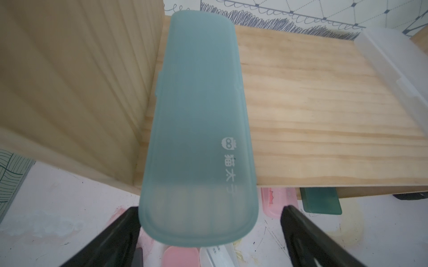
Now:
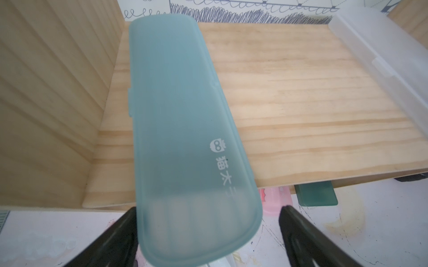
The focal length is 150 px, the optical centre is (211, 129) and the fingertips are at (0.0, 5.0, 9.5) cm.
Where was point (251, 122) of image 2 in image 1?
[284, 124]
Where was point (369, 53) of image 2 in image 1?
[394, 72]
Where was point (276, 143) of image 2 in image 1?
[307, 146]
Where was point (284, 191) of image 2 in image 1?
[291, 195]
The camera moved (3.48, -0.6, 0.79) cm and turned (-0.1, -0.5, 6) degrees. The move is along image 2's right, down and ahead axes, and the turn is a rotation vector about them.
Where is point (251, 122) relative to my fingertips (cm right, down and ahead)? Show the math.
Match in image 1: (284, 124)
Lens distortion: small
Corrected for the turn = (284, 124) rotated by (0.1, 0.5, -6) degrees = (285, 116)
Parallax in x = 285 - 251 = 34 px
Pixels from centre = 285 - 211 = 74 px
Depth = (focal length × move right - pixels from centre × move ahead) / parallax = (150 × 3.48 - 74 × 0.79) / 34 = (522 - 58.46) / 34 = 463.54 / 34 = 13.6 cm
Right of the camera = (x - centre x) × depth / focal length = (251 - 211) × 13.6 / 150 = 3.6 cm
Down from the camera = (y - centre y) × depth / focal length = (122 - 129) × 13.6 / 150 = -0.6 cm
Offset = (right, down, depth) - fingertips = (3.6, -0.6, 13.6) - (0.0, 5.0, 9.5) = (3.6, -5.6, 4.1) cm
Would closing now pinch that exact spot? no
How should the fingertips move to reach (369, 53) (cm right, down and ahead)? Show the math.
Match in image 1: (394, 72)
Lens distortion: small, but non-square pixels can throw off triangulation
Depth by eye ≈ 17.5 cm
Right of the camera ≈ 18.5 cm
Down from the camera ≈ -8.4 cm
Offset = (right, down, depth) - fingertips = (18.5, -8.4, 17.5) - (0.0, 5.0, 9.5) = (18.5, -13.4, 8.0) cm
Would closing now pinch that exact spot? no
